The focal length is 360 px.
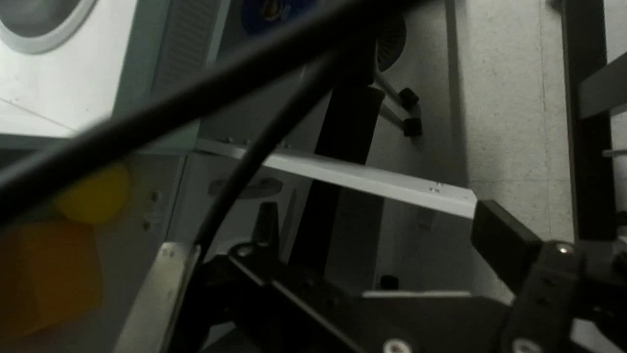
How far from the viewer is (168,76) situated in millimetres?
258

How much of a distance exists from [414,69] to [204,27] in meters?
0.882

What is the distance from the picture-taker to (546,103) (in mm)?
917

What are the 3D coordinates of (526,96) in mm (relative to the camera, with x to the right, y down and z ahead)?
(555, -208, 933)

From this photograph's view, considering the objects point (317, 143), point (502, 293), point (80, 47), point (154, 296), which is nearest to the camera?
point (154, 296)

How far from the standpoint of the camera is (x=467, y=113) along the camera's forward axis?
990 millimetres

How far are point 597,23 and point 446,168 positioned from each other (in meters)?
0.457

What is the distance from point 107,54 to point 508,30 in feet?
3.334

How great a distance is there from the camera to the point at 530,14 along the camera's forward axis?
0.931 metres

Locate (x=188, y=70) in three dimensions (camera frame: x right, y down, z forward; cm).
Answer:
(-9.5, -8.1, 27.4)

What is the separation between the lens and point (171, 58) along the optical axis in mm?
256

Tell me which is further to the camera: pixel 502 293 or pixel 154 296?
pixel 502 293

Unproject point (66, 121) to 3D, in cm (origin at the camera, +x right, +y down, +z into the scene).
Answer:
(-17.4, -3.9, 25.4)

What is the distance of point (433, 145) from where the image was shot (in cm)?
102.4

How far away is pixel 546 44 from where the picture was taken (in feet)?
3.010

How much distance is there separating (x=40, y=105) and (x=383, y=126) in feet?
3.014

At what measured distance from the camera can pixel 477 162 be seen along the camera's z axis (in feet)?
3.206

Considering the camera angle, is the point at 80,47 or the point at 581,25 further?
the point at 581,25

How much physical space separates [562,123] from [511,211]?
25.2cm

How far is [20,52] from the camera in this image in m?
0.279

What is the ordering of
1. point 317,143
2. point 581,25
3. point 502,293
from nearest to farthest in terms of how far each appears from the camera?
point 317,143 → point 581,25 → point 502,293

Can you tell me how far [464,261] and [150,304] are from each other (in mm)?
1020
